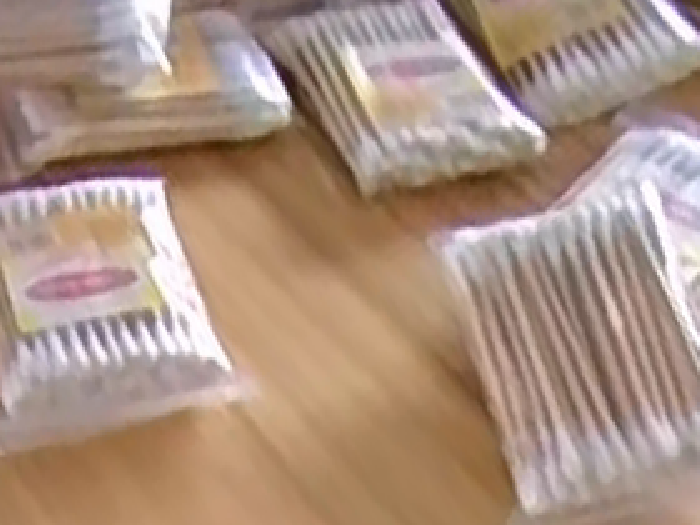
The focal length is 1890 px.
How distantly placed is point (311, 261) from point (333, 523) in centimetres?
10.1

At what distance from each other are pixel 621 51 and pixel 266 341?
15.4 cm

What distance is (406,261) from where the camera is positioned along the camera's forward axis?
1.759 ft

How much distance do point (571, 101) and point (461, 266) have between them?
10.9 centimetres

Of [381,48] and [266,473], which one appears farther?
[381,48]

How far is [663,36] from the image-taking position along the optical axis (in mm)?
581

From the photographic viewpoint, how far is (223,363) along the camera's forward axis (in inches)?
18.81

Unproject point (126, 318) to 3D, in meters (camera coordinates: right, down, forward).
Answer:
(-0.056, 0.014, 0.476)

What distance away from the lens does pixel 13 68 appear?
1.786 ft

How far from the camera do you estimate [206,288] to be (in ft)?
1.638

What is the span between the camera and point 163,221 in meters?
0.515

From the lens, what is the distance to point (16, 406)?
461mm

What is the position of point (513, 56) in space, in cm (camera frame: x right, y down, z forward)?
(4.9, -6.2, 58.7)

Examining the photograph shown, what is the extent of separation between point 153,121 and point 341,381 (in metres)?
0.110

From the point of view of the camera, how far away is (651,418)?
1.512 ft

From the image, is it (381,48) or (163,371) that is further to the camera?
(381,48)

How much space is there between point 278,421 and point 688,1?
0.216m

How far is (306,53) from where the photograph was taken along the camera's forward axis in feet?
1.917

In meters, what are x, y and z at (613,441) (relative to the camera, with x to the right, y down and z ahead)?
(0.061, 0.042, 0.457)
